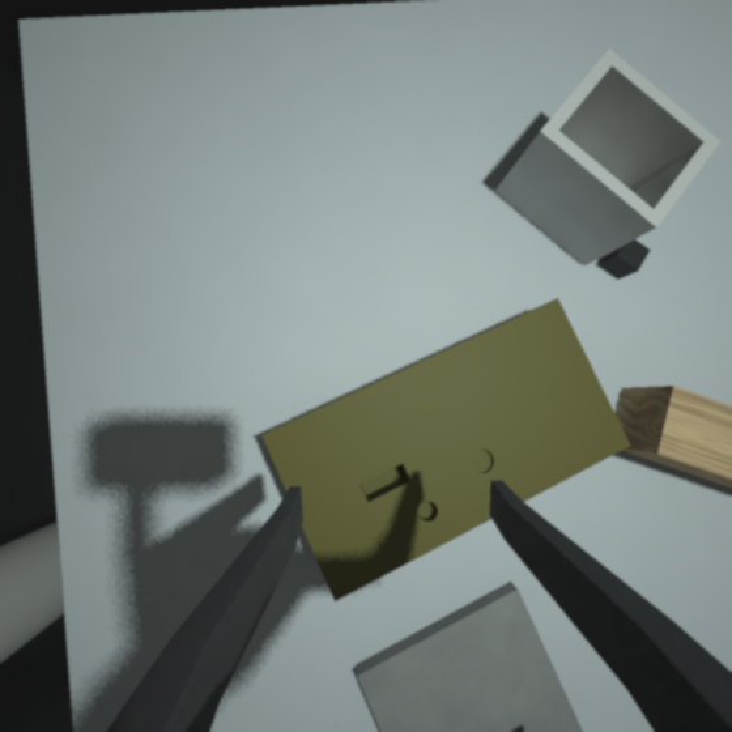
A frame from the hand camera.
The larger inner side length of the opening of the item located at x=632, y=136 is 0.077 m.
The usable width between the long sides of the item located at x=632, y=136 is 0.060 m.
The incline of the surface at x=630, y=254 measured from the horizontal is 1°.
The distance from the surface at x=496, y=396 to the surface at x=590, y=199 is 0.144 m.
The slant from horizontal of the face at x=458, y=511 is 0°.
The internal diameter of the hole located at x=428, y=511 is 0.013 m.
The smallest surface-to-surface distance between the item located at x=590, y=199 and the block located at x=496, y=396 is 0.057 m.
